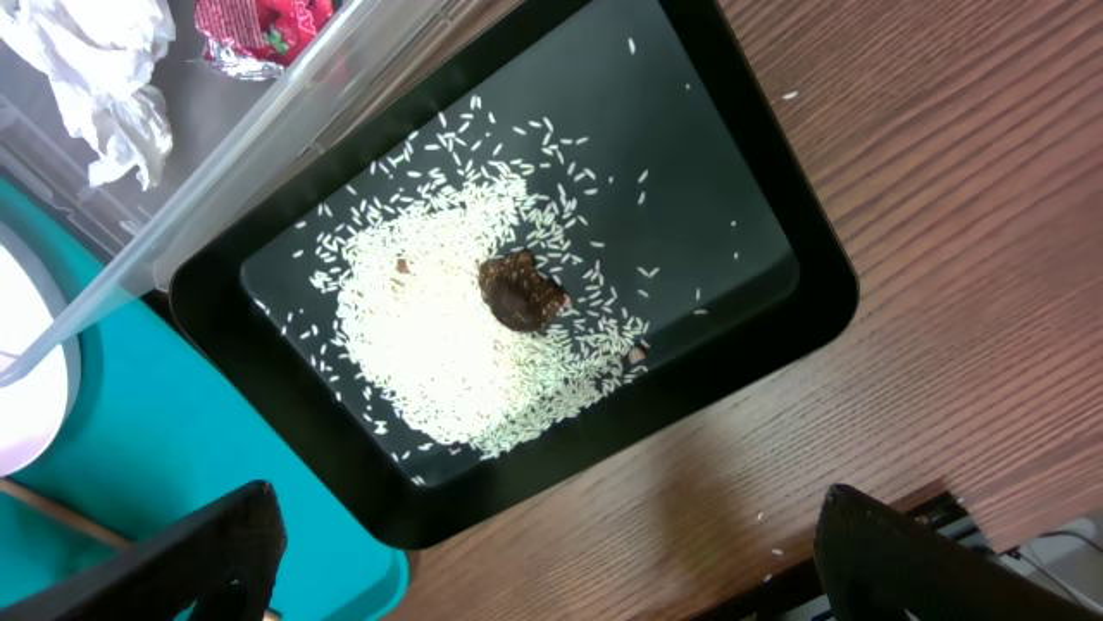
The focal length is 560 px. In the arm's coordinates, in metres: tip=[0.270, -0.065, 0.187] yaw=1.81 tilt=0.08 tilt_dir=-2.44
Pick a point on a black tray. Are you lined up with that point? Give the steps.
Black tray: at (779, 295)
Going straight down, the gripper lands at: (562, 241)
Gap right in the image: about 0.109 m
Gap up in the image: about -0.027 m
Image right, in the arm's axes = (cos(yaw), sin(yaw)) = (cos(1.81), sin(1.81)) = (-0.237, 0.972)
Image up, in the arm's axes = (-sin(yaw), cos(yaw)) = (-0.972, -0.237)
Move = gap right * image right + gap up * image up = 0.109 * (-0.237, 0.972) + (-0.027) * (-0.972, -0.237) = (0.000, 0.112) m
Goal = tip + move = (0.270, -0.065) + (0.000, 0.112) = (0.270, 0.047) m
Distance to move = sqrt(0.000^2 + 0.112^2) = 0.112 m
Lined up (within 0.02 m)? 0.112 >= 0.02, so no
